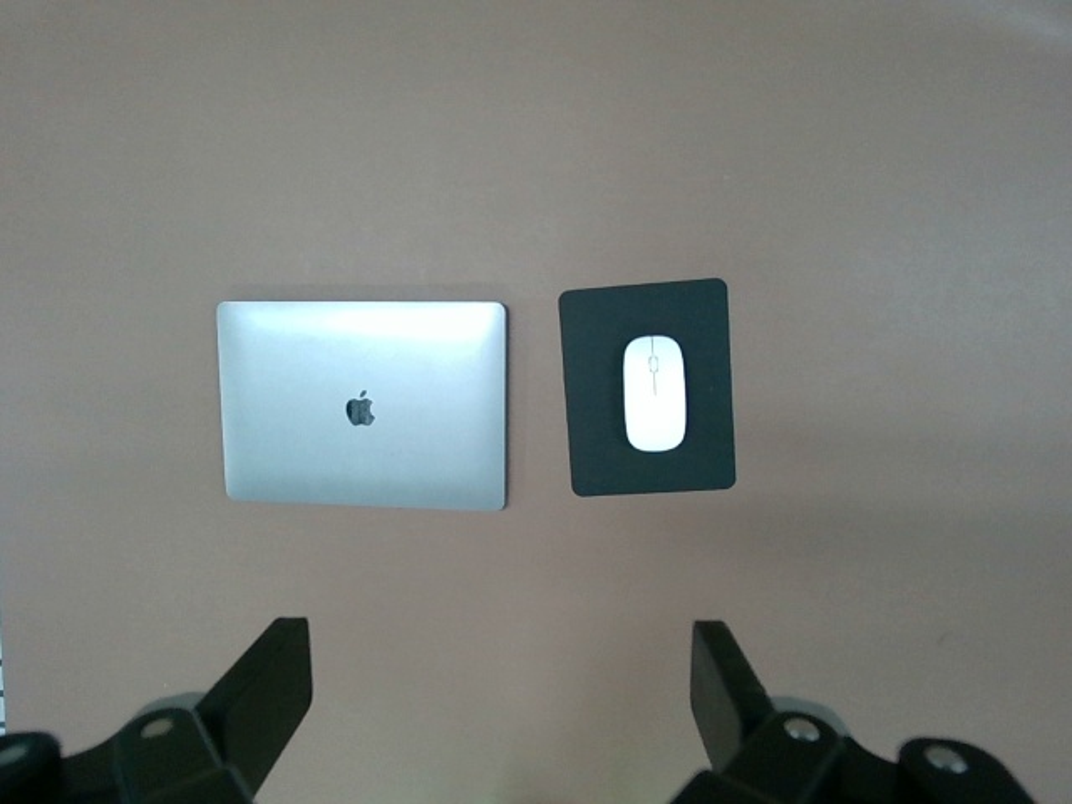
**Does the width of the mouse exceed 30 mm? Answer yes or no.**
Yes

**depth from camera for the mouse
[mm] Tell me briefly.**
635 mm or so.

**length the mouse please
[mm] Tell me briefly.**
Estimated 114 mm.

